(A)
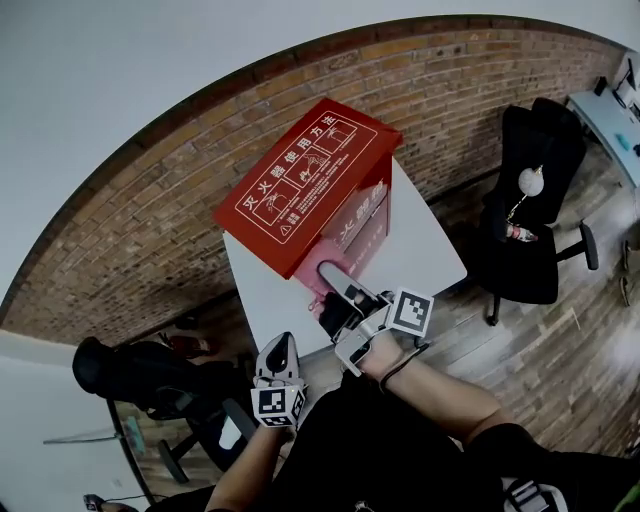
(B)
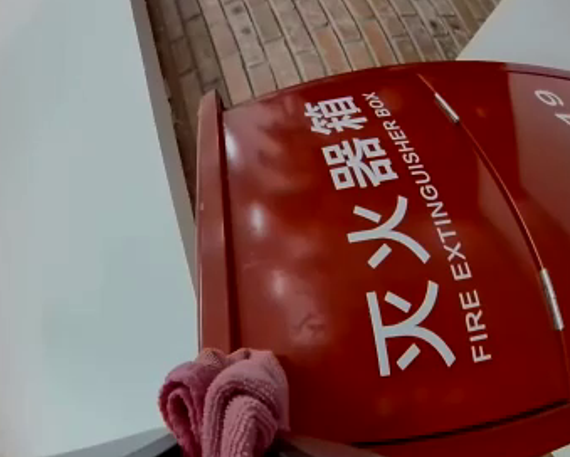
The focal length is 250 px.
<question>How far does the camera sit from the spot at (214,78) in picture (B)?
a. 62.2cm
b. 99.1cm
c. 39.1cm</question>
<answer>a. 62.2cm</answer>
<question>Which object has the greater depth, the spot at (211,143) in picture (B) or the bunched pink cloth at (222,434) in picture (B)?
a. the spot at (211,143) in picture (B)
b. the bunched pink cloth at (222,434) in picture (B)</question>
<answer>a. the spot at (211,143) in picture (B)</answer>
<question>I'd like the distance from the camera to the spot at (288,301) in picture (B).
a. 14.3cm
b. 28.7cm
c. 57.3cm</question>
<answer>a. 14.3cm</answer>
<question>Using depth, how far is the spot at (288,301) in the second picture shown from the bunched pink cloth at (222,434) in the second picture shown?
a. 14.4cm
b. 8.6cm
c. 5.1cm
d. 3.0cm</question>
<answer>b. 8.6cm</answer>
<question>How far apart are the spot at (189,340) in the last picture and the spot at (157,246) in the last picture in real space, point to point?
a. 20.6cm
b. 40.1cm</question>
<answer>a. 20.6cm</answer>
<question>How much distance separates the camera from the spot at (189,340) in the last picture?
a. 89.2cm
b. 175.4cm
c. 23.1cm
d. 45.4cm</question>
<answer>d. 45.4cm</answer>
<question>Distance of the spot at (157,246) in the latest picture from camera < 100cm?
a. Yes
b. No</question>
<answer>a. Yes</answer>
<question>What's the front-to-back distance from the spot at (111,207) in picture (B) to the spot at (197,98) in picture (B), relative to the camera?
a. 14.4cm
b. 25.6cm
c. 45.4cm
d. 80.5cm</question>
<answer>a. 14.4cm</answer>
